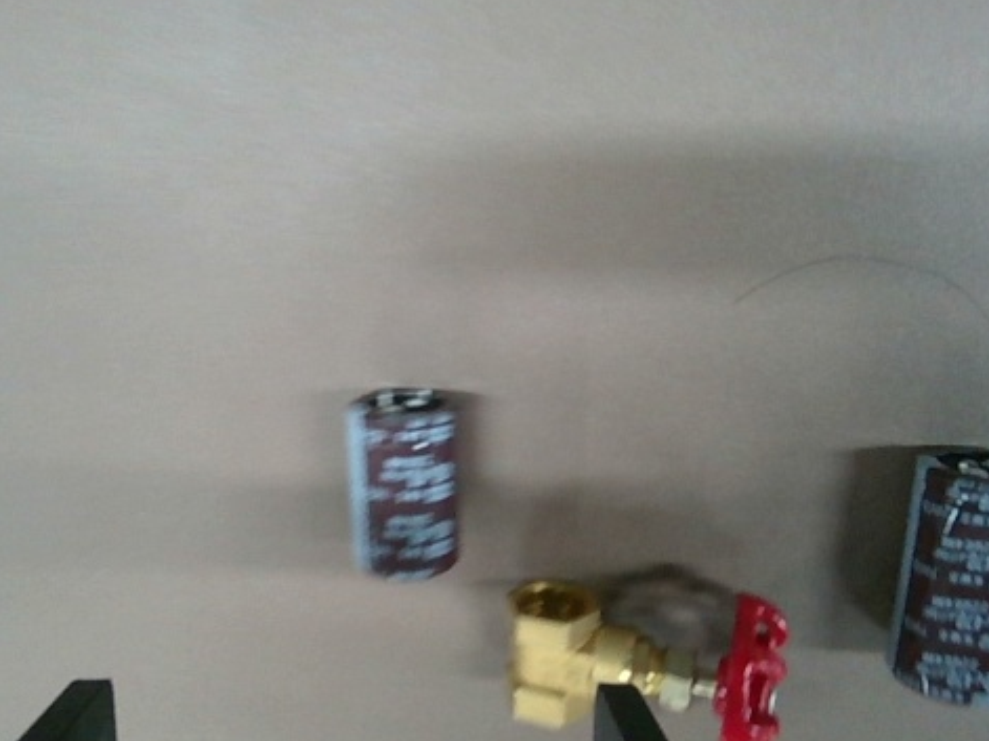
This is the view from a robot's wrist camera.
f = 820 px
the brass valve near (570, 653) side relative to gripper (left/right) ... Right
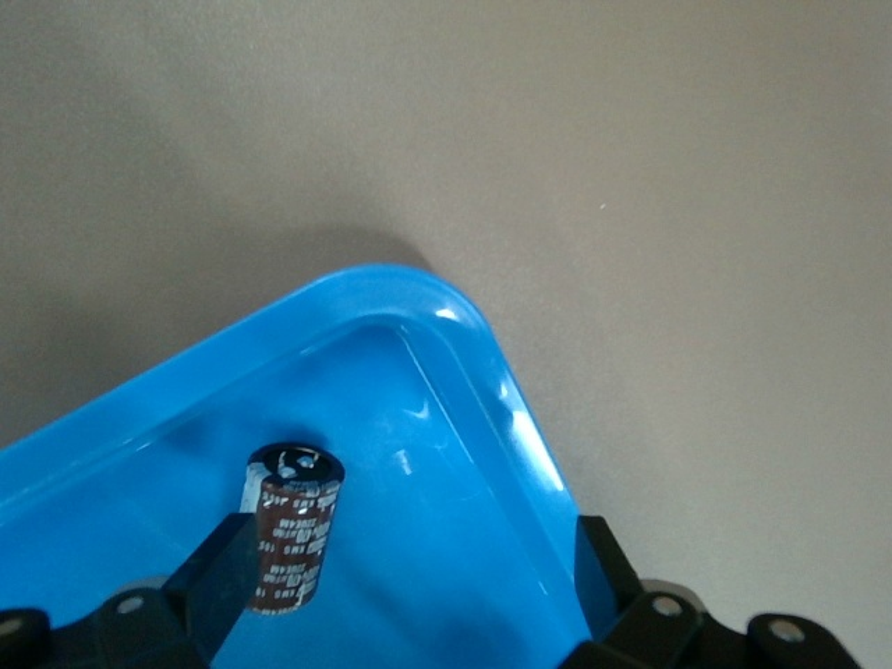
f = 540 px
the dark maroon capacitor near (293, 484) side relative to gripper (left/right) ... Left
